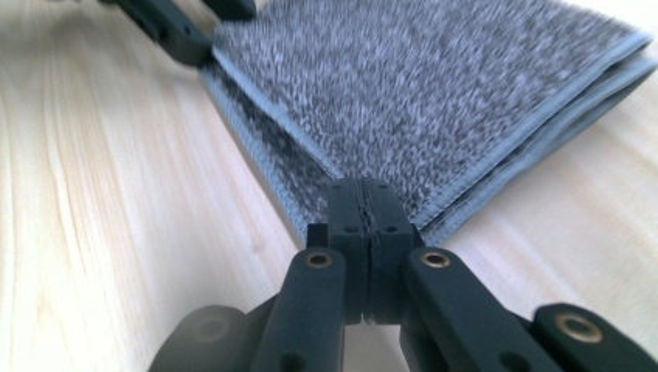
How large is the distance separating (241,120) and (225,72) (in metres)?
0.033

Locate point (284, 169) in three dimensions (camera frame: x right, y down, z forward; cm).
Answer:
(-1.6, -0.6, 12.1)

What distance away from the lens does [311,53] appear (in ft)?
0.521

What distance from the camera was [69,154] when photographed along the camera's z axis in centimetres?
16.1

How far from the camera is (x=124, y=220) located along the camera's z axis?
0.138 m

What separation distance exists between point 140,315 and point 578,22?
7.64 inches

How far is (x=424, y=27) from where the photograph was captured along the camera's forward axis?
6.39 inches

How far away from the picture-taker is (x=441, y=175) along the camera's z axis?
10.2 cm

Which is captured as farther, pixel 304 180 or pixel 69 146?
pixel 69 146

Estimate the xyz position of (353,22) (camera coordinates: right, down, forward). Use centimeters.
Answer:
(1.2, -8.3, 17.0)

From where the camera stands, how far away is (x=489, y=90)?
0.123 m

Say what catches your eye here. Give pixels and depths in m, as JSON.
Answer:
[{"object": "towel", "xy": [433, 76], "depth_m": 0.137}]

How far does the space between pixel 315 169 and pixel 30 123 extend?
166 millimetres

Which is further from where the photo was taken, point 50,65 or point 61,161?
point 50,65

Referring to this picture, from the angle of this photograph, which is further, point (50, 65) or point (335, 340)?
point (50, 65)

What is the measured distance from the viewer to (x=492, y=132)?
0.108m

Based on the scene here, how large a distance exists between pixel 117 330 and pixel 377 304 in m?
0.096

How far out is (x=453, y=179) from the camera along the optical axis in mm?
100
